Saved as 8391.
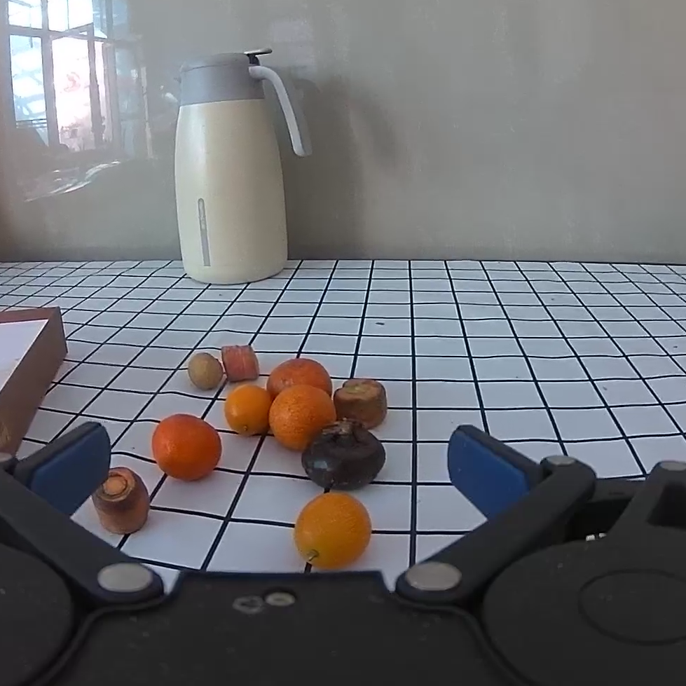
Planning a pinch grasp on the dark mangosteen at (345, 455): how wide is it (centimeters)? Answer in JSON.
{"estimate_cm": 4.1}

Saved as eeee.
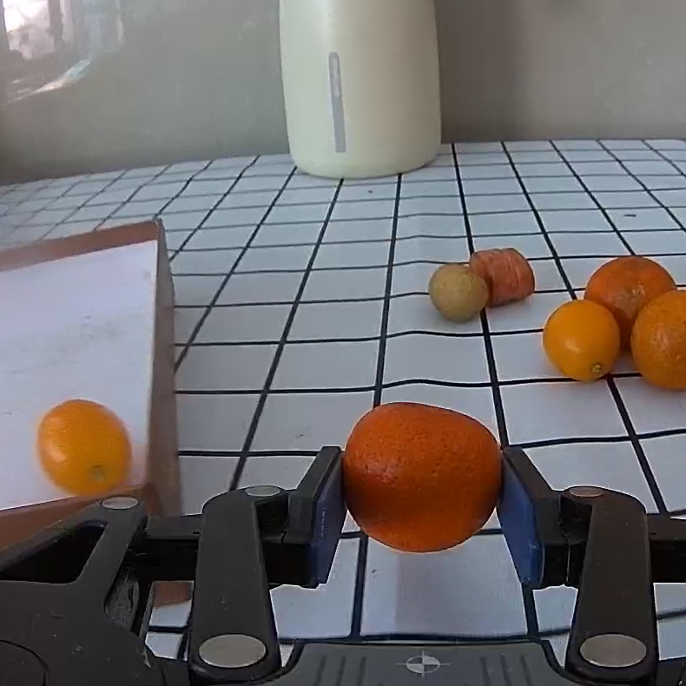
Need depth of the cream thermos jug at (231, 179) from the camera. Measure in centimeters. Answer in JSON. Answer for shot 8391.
{"estimate_cm": 59.0}

